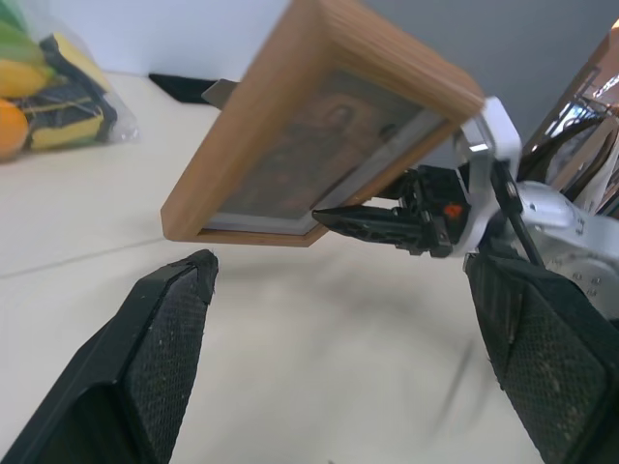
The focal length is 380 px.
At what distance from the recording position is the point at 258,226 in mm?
261

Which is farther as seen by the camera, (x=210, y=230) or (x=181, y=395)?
(x=210, y=230)

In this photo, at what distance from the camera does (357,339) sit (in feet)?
1.042

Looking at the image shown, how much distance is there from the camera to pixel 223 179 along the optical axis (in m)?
0.185

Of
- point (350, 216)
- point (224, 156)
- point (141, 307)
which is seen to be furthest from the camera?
point (350, 216)

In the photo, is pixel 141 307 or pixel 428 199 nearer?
pixel 141 307

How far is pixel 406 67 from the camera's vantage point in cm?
14.9

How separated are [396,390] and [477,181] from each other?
16.9 centimetres

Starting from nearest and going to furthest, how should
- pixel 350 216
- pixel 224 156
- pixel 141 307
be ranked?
pixel 141 307 < pixel 224 156 < pixel 350 216

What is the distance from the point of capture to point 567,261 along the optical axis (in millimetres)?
273

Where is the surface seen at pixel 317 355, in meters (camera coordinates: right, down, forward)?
(0.006, 0.091, 0.285)

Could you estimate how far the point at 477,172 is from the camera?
219mm

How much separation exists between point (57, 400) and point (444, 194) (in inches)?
9.54

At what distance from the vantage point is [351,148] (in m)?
0.202

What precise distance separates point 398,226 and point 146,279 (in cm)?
19.8

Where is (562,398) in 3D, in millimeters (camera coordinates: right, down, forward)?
(43, 28, 64)

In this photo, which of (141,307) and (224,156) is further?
(224,156)

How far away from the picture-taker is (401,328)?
0.357 m

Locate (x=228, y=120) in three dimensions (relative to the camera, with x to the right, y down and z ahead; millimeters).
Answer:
(-36, -51, 172)

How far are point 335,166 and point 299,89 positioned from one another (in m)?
0.075

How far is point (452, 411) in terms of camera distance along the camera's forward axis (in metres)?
0.299

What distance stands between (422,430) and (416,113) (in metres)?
0.220

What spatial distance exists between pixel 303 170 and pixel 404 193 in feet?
0.314
